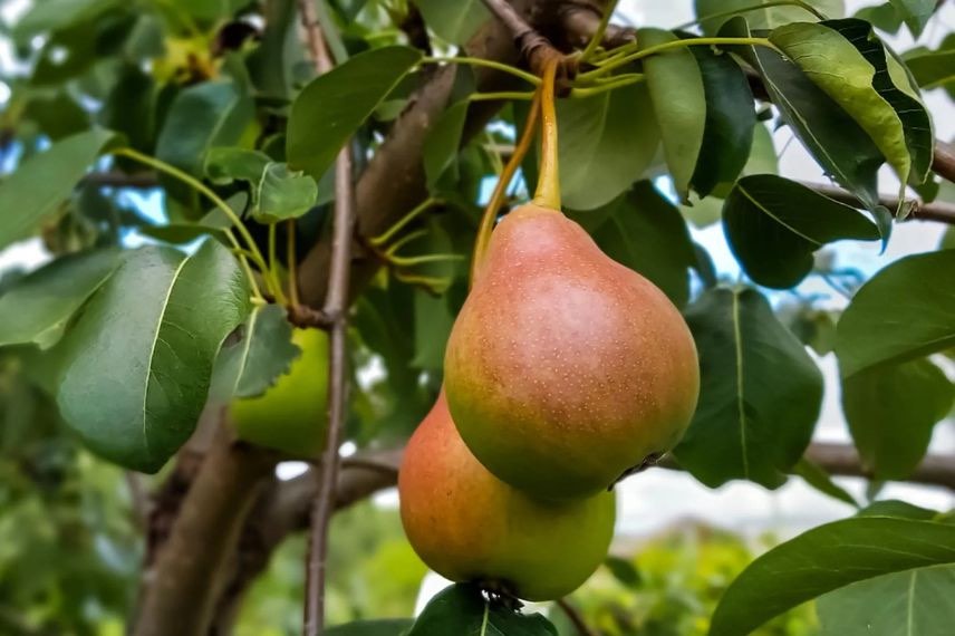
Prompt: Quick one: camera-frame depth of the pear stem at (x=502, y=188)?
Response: 0.49 m

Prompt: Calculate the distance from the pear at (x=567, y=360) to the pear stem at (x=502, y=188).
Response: 0.10 m

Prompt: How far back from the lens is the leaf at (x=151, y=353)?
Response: 0.44 m

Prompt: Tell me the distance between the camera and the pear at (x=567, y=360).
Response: 0.41 m

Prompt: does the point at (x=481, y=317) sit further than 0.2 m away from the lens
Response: yes

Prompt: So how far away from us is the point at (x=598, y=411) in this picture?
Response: 0.40 m

